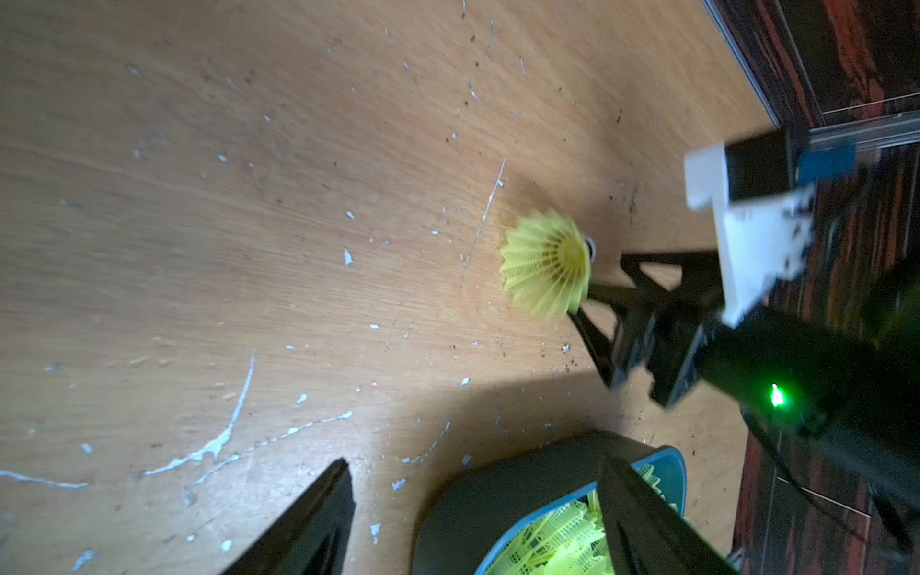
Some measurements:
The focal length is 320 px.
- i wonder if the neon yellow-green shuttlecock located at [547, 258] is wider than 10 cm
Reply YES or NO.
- NO
